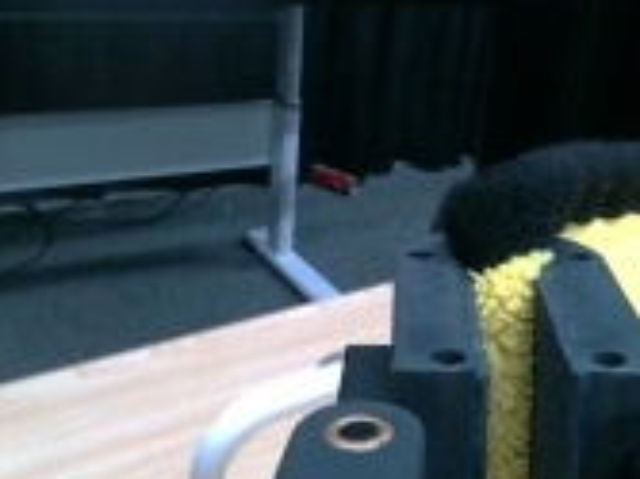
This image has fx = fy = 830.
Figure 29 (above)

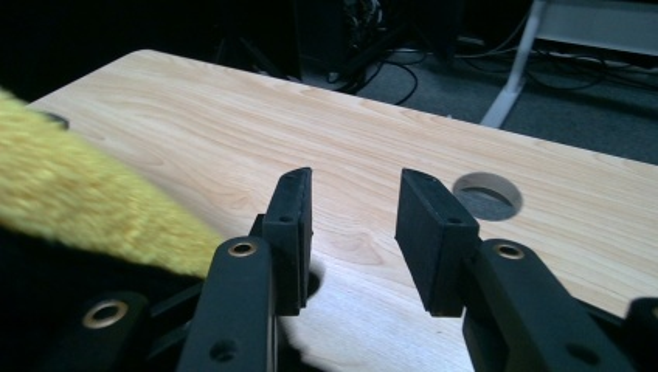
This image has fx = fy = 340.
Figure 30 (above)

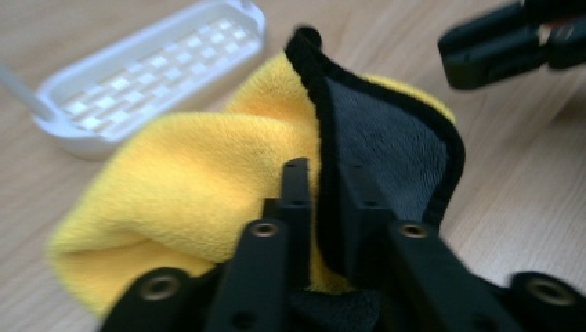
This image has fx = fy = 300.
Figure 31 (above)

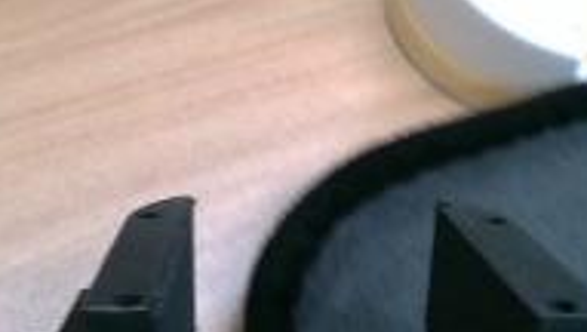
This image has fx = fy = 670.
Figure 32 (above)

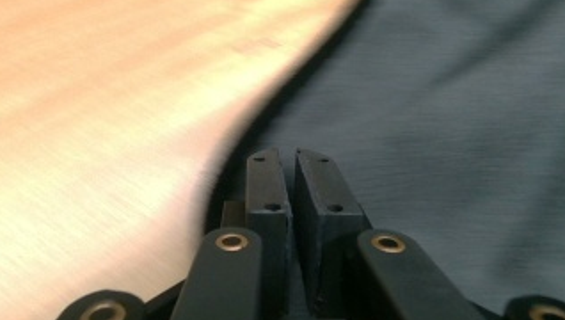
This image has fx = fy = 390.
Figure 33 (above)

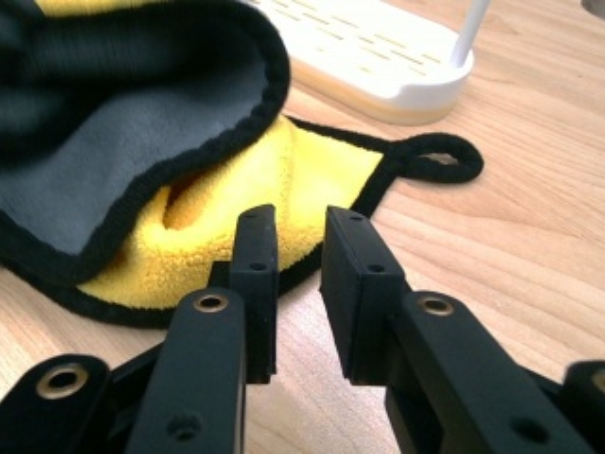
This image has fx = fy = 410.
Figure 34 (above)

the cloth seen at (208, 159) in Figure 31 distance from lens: 119 mm.
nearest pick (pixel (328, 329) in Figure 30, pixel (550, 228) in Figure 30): Pixel (328, 329) in Figure 30.
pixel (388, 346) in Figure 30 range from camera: 186 mm.
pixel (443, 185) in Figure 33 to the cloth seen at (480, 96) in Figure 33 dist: 59 mm.
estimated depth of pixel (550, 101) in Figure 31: 215 mm.
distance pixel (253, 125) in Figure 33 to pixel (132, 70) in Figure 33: 48 mm.
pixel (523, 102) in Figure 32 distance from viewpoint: 172 mm.
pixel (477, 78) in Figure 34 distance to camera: 251 mm.
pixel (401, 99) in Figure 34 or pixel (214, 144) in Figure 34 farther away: Pixel (401, 99) in Figure 34.
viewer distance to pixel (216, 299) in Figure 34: 72 mm.
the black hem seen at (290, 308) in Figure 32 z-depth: 130 mm.
